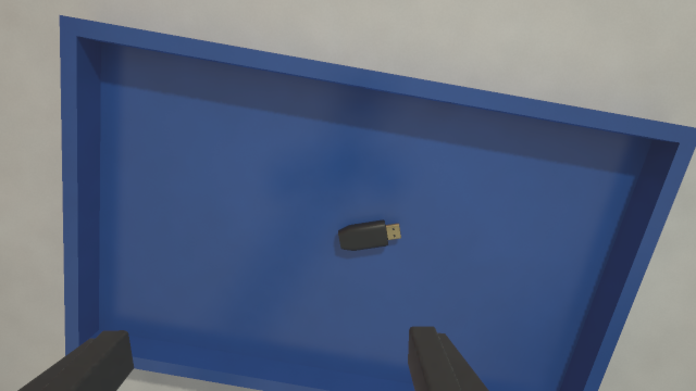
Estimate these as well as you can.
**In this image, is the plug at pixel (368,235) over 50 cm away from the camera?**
no

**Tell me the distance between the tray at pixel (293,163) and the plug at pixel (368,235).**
It's about 5.2 cm.

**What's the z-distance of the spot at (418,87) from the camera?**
16.2 cm from the camera.

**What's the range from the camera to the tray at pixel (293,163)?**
Looks like 18.8 cm.

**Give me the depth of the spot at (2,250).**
Around 20.9 cm.

